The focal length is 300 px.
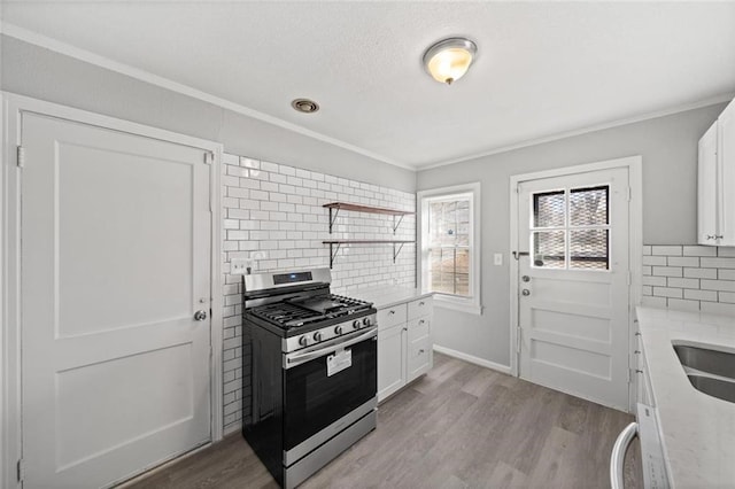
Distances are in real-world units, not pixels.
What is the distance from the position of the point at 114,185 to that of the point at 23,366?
0.98 meters

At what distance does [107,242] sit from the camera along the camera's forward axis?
5.41 feet

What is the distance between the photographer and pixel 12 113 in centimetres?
139

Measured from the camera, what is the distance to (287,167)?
2.48 meters

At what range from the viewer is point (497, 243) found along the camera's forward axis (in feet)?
10.3

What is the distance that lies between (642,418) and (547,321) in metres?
2.11

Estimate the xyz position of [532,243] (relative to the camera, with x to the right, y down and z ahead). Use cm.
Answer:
(161, -1, 290)

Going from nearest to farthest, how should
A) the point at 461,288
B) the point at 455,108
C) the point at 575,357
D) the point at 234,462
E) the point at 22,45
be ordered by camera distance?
the point at 22,45 → the point at 234,462 → the point at 455,108 → the point at 575,357 → the point at 461,288

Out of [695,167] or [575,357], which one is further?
[575,357]

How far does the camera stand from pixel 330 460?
6.17 feet

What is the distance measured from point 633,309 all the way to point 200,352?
10.8 ft

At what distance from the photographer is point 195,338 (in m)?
1.96

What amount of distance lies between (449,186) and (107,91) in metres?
3.08

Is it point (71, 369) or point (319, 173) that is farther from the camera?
point (319, 173)

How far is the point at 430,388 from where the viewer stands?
2814mm

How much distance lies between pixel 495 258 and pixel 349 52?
2.45 metres

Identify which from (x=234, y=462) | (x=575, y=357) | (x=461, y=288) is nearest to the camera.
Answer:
(x=234, y=462)

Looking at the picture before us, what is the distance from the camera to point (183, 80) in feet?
6.05

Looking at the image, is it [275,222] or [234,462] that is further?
[275,222]

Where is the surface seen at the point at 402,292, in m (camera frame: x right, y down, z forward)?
(0.36, 0.49, 3.05)

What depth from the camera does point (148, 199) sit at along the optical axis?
1.78 m

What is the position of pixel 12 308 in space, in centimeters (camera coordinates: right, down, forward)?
(-167, 30, 140)

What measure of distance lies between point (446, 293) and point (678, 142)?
7.86 ft
